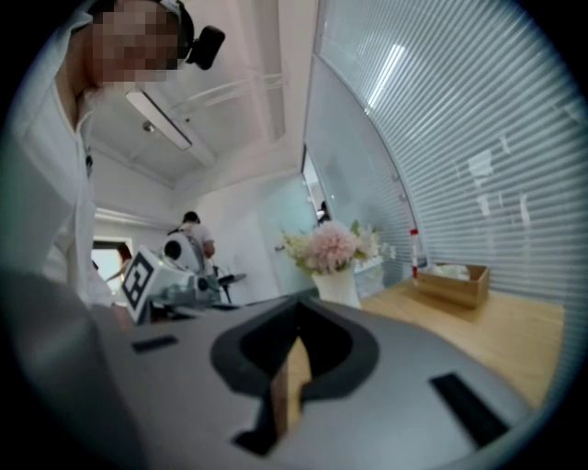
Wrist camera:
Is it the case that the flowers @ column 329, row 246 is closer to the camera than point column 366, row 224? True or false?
True
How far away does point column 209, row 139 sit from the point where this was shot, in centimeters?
Somewhere near 225.8 centimeters.
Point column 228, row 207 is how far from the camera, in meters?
2.615 meters or so.
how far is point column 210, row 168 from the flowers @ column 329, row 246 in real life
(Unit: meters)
~3.575 meters
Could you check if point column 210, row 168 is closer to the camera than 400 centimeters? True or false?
True
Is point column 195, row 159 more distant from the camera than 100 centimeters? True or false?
True
